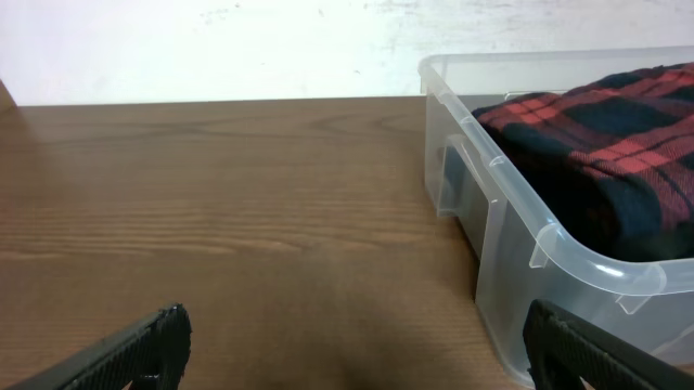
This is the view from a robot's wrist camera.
Query: How much left-right adjustment before the fingers are lined up with the container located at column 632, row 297? Roughly is fine.
Result: Lining my fingers up with the container takes a sideways move of 13 cm right.
Query: With respect to the gripper, is the plaid garment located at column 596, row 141 located on the left or on the right?
Result: In this image, the plaid garment sits on the gripper's right.
Query: fingertips to the container, forward component along the gripper's axis only? Roughly is fine.
Result: Measured along the approach axis, the fingertips are short of the container by 5 cm.
Query: How far forward, along the gripper's axis, is the plaid garment from the tips of the jaws? Roughly is fine.
Result: Moving straight along its axis, the tool tip reaches the level of the plaid garment after 14 cm.
